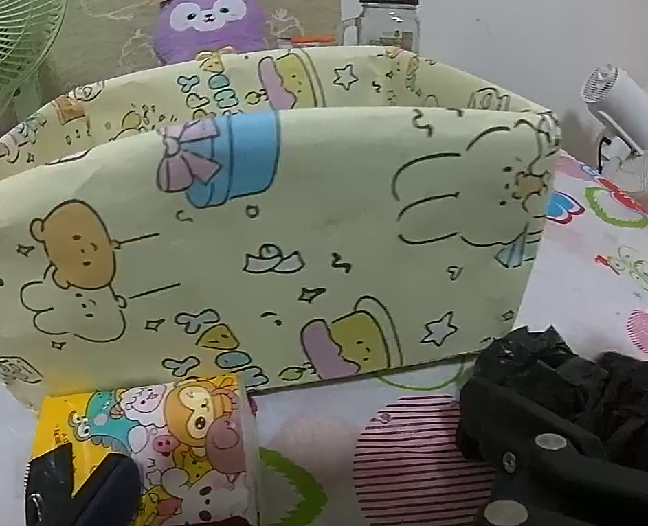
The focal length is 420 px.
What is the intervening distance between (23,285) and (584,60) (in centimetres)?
89.8

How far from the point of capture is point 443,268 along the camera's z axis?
0.122 meters

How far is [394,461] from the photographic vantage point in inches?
4.85

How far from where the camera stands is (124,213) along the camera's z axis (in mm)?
89

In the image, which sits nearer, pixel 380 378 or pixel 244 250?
pixel 244 250

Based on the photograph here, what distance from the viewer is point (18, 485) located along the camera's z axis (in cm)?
11.1

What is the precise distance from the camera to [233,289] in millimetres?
111

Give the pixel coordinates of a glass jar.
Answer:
(389, 14)

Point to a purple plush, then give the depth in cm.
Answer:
(210, 17), 42.6 cm

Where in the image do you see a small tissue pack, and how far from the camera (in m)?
[179, 450], 0.103 m

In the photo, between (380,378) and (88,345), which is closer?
(88,345)

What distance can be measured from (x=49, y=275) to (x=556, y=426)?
12.6 cm

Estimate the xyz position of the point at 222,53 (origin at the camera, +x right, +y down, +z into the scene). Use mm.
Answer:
(-110, -242, 428)

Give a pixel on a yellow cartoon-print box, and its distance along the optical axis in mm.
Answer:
(241, 244), 104 mm

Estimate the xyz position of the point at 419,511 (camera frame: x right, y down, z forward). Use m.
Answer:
(0.030, 0.073, 0.109)

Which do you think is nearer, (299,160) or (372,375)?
(299,160)

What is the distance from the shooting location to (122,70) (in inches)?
20.08

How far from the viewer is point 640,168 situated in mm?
567

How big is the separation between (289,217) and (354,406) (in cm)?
7.5

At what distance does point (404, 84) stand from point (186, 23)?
1.168 ft

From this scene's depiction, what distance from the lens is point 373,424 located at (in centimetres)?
13.5
